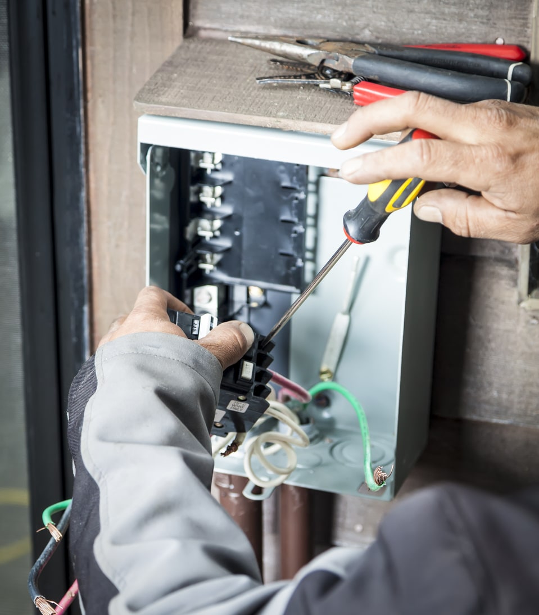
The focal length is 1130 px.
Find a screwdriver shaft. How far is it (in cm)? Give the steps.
Pixel: (306, 292)
Edge pixels: (262, 347), (349, 239)
Size in pixels = √((349 − 262)² + (347 − 239)²) = 139 px
True size ≈ 9.6 cm
Depth = focal length × true size / size in pixels = 1130 × 9.6 / 139 = 78.0 cm
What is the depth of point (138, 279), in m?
1.005
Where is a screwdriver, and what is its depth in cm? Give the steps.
Pixel: (363, 224)
Edge pixels: (262, 347), (437, 137)
Size in pixels = √((437 − 262)² + (347 − 137)²) = 273 px
True size ≈ 17.8 cm
Depth = focal length × true size / size in pixels = 1130 × 17.8 / 273 = 73.7 cm
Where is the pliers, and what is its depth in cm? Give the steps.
Pixel: (398, 68)
Edge pixels: (229, 39), (528, 83)
Size in pixels = √((528 − 229)² + (83 − 39)²) = 302 px
True size ≈ 21.1 cm
Depth = focal length × true size / size in pixels = 1130 × 21.1 / 302 = 79.0 cm
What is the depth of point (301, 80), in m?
0.811
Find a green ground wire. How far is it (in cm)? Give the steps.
Pixel: (361, 426)
Edge pixels: (330, 381), (381, 488)
Size in pixels = √((381 − 330)² + (488 − 381)²) = 119 px
True size ≈ 9.1 cm
Depth = focal length × true size / size in pixels = 1130 × 9.1 / 119 = 86.4 cm
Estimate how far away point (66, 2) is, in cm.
93.6
